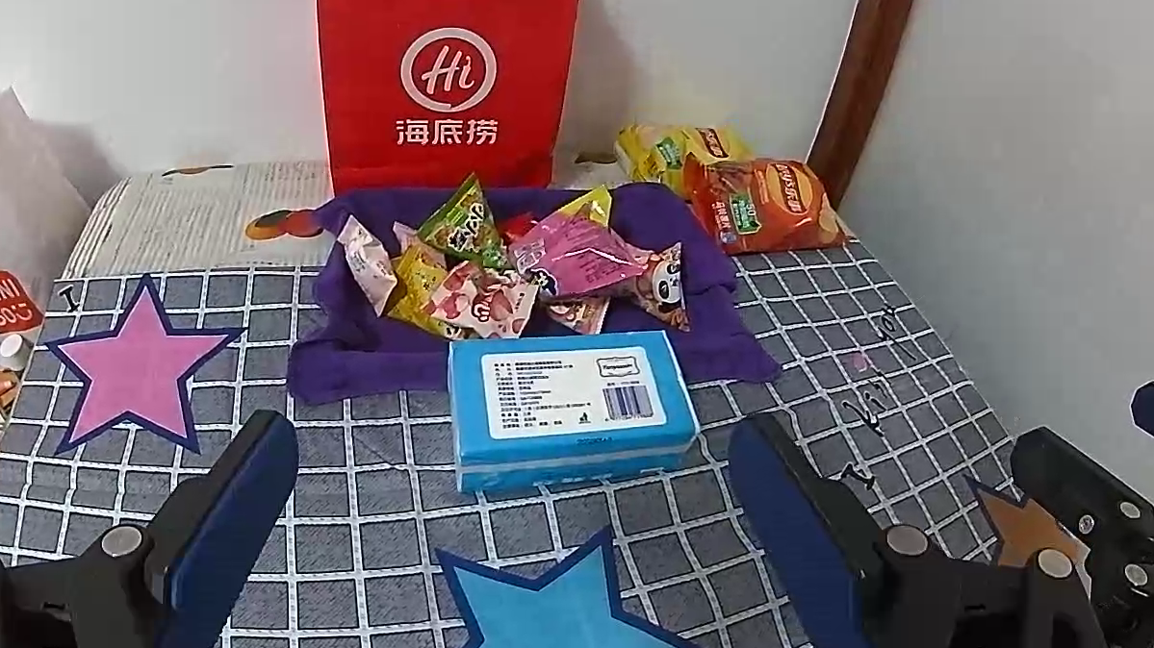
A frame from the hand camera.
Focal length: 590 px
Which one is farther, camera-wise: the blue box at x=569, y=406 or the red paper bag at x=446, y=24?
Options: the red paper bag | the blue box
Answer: the red paper bag
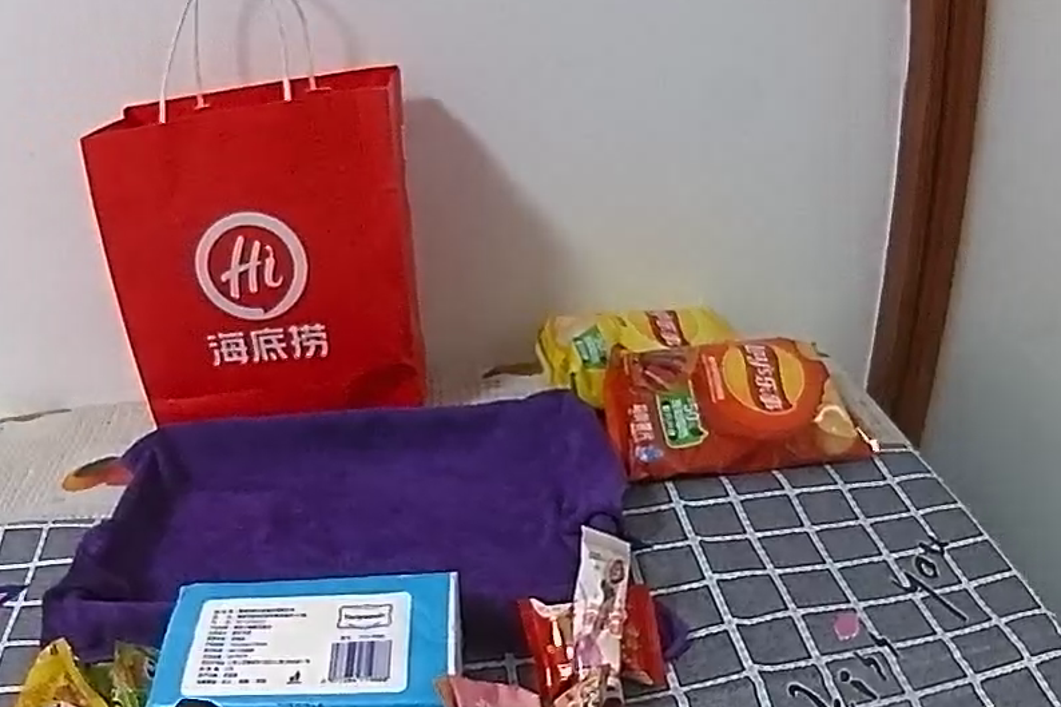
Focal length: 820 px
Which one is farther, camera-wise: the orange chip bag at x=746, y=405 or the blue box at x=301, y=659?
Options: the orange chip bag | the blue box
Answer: the orange chip bag
